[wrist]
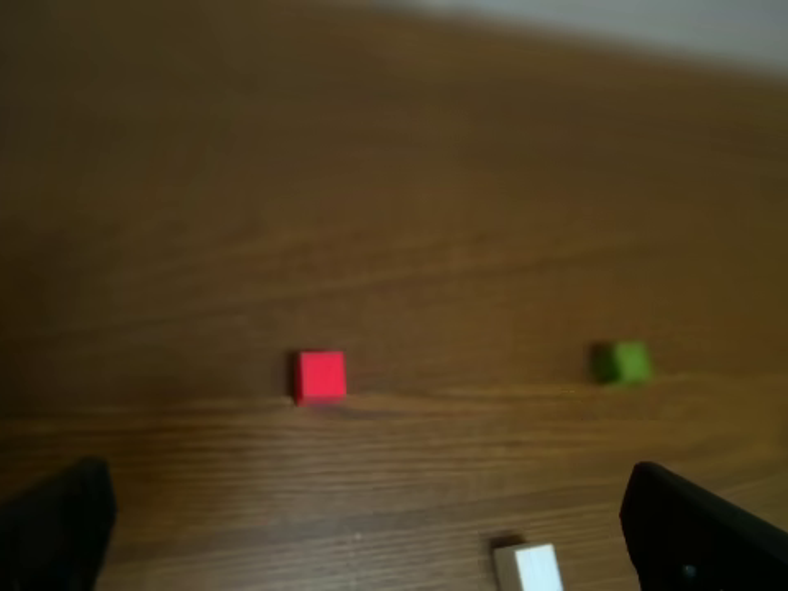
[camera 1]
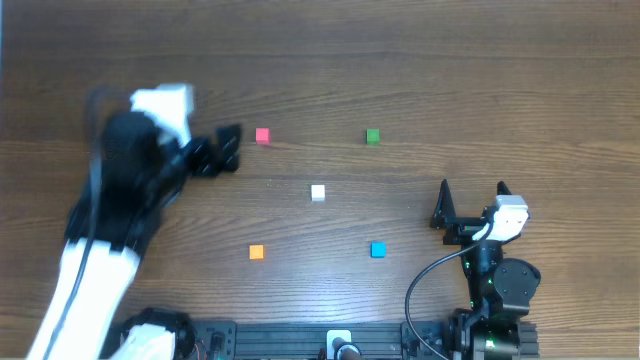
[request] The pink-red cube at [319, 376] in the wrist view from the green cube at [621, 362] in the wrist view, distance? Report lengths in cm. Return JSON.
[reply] {"value_cm": 23}
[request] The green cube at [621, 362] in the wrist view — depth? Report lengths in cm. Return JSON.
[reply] {"value_cm": 39}
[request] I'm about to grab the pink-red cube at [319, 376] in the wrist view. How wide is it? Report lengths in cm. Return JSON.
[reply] {"value_cm": 3}
